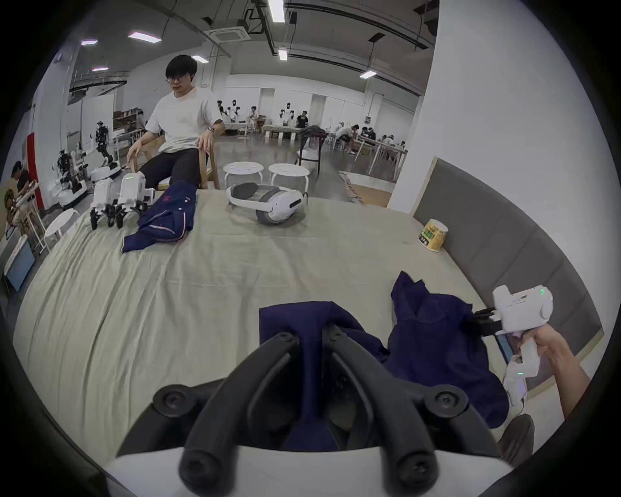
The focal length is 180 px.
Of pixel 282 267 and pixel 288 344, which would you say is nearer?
pixel 288 344

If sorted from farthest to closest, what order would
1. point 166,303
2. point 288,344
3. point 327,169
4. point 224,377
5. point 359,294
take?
point 327,169
point 359,294
point 166,303
point 224,377
point 288,344

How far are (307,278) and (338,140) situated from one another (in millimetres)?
6582

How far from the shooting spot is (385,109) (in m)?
5.29

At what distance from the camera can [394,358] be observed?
0.973 feet

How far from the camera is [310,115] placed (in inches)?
226.84

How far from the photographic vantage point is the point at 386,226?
78.2cm

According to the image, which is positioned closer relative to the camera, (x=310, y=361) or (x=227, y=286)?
(x=310, y=361)

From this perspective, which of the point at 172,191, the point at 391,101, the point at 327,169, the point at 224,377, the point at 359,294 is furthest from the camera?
the point at 391,101

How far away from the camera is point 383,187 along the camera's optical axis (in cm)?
303.5

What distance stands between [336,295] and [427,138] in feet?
4.08

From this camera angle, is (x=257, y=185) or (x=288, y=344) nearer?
(x=288, y=344)

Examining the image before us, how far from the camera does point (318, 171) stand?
112.53 inches

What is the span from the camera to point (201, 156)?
82.5 centimetres

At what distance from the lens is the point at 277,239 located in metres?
0.56

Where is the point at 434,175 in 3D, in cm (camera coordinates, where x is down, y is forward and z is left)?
(-39.9, 79.9, -66.9)

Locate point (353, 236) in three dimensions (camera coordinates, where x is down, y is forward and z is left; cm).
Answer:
(-4.7, 65.8, -15.4)

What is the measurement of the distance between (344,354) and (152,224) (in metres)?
0.65

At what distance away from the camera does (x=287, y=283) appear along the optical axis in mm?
438

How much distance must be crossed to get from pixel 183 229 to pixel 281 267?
0.34m

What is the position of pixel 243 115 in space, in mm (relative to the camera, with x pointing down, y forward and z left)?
(-5118, 5555, 2574)

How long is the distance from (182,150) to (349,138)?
5906 mm

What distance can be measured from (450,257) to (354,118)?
279.27 inches
